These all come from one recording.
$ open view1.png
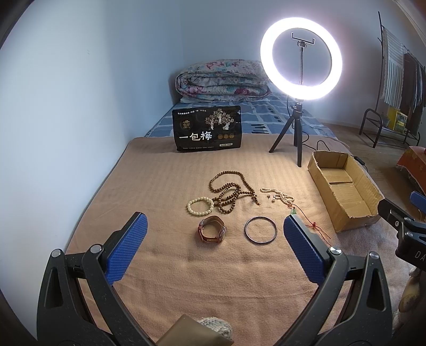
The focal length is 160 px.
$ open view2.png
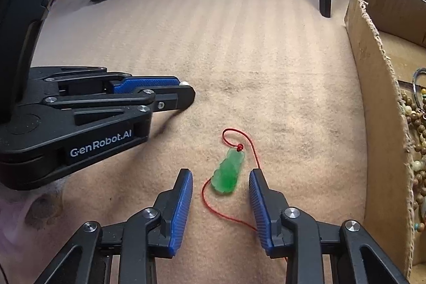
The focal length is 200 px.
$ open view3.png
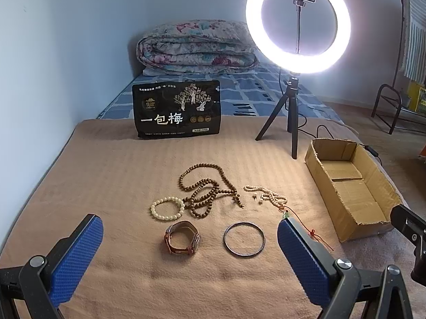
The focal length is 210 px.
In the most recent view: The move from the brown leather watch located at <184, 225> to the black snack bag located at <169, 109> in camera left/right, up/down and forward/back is 0.04 m to the left, 0.25 m up and 0.21 m forward.
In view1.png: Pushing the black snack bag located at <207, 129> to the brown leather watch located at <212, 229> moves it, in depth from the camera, closer
